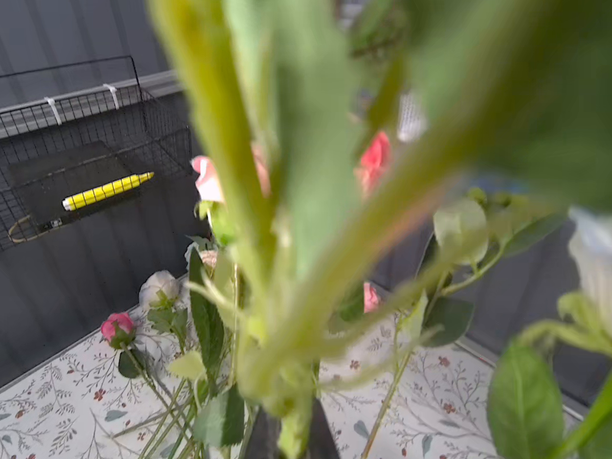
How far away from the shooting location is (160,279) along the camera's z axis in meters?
0.680

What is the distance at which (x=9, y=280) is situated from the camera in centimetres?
57.0

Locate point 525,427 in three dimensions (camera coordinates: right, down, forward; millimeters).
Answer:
(91, 77, 153)

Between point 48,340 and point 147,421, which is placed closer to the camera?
point 147,421

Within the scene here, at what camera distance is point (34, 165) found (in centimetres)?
51.0

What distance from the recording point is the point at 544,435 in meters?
0.148

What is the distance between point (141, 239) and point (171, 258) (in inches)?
3.63

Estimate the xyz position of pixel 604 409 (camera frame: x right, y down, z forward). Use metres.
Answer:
(0.105, 0.059, 0.130)

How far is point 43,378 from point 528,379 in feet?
2.321

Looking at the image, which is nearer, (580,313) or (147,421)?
(580,313)

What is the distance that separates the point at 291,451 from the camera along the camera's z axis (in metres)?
0.075

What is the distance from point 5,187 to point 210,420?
532 millimetres

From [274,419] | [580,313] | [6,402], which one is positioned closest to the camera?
[274,419]

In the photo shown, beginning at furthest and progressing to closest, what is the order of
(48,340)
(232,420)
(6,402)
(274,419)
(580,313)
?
1. (48,340)
2. (6,402)
3. (232,420)
4. (580,313)
5. (274,419)

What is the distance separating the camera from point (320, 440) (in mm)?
77

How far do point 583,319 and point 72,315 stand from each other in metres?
0.783

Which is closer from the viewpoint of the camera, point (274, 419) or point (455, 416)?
point (274, 419)

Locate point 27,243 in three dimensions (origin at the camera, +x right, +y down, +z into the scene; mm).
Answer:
(-465, 21, 570)

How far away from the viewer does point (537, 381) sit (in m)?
0.157

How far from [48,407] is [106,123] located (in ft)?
1.419

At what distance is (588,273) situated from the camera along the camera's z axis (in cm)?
12.3

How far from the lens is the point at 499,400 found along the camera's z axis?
0.539 ft

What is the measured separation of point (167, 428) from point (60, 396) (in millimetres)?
200
